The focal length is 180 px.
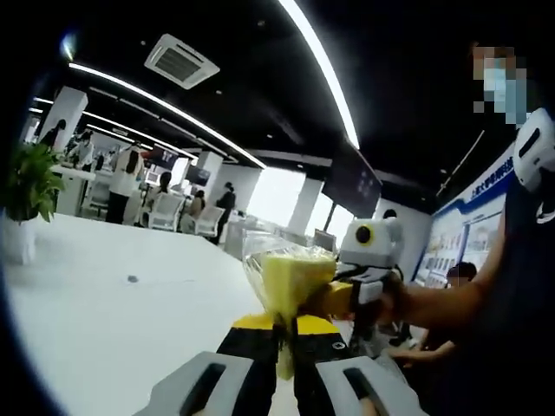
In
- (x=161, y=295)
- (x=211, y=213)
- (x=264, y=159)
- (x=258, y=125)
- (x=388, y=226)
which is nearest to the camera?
(x=388, y=226)

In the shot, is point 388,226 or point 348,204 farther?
point 348,204

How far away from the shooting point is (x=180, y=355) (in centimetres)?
25.3

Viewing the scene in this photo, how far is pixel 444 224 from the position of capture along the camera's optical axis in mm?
2355

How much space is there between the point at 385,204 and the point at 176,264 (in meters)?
4.20

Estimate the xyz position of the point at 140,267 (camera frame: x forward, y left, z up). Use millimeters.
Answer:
(472, 506, -150)

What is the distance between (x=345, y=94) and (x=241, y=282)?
1.90 meters

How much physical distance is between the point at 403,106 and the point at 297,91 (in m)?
1.44

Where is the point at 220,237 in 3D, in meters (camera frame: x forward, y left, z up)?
(3.485, 1.305, -0.274)

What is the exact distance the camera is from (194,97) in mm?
2556

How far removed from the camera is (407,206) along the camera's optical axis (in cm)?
356.1

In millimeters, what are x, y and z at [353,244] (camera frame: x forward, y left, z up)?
(254, -97, -30)

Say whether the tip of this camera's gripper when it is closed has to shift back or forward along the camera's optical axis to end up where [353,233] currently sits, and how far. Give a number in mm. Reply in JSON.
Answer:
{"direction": "forward", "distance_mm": 132}

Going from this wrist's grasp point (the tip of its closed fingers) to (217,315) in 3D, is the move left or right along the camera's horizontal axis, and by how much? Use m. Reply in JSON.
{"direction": "left", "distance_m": 0.200}

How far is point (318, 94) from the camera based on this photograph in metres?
2.03

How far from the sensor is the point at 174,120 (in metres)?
3.67

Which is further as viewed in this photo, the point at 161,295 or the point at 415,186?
the point at 415,186

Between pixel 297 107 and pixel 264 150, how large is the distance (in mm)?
1894

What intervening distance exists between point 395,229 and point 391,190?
4.21m

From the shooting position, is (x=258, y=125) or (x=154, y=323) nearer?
(x=154, y=323)

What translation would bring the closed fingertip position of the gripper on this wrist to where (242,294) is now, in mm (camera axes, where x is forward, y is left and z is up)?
(535, 167, -220)

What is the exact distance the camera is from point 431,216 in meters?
3.27

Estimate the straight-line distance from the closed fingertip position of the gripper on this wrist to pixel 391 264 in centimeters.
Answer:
18.4

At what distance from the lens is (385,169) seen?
9.961ft

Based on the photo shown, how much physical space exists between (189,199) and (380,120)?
3454mm

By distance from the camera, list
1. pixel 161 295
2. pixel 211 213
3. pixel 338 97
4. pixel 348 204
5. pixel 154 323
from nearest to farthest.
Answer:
pixel 154 323, pixel 161 295, pixel 348 204, pixel 338 97, pixel 211 213

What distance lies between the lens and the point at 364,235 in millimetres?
243
